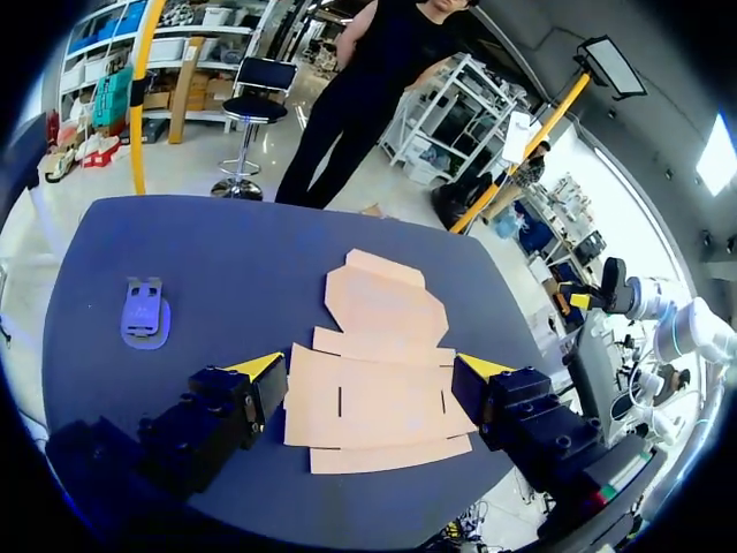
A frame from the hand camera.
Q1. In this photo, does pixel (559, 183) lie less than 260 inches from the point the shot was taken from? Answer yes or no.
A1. Yes.

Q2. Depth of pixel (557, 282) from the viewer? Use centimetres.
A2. 327.4 centimetres.

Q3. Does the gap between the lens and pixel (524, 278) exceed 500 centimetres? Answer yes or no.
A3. No.

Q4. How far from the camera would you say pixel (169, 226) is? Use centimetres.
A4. 30.9 centimetres.

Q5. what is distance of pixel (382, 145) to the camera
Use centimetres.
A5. 307.6 centimetres.

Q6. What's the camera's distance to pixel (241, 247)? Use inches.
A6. 14.4 inches.

